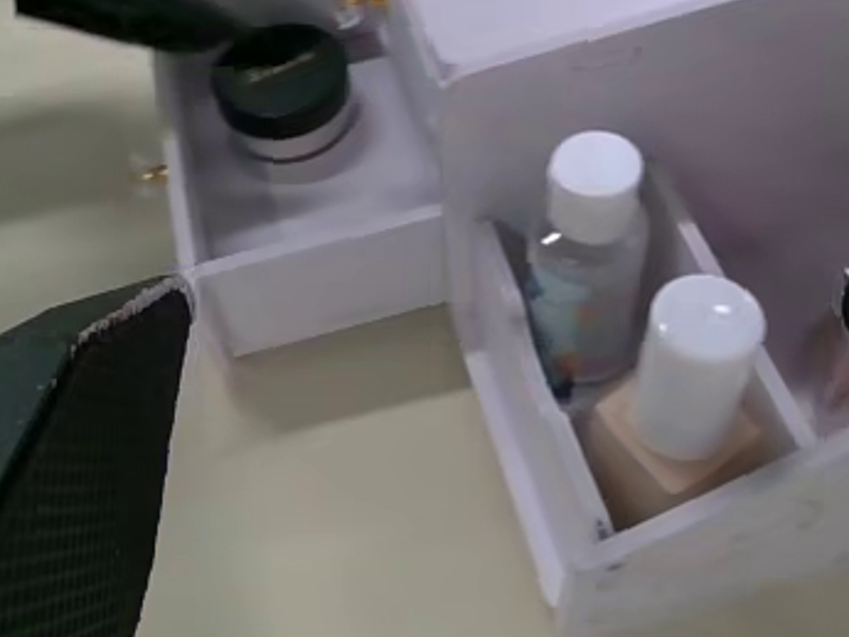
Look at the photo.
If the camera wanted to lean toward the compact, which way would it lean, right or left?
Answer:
left
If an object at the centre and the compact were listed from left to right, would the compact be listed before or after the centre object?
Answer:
before
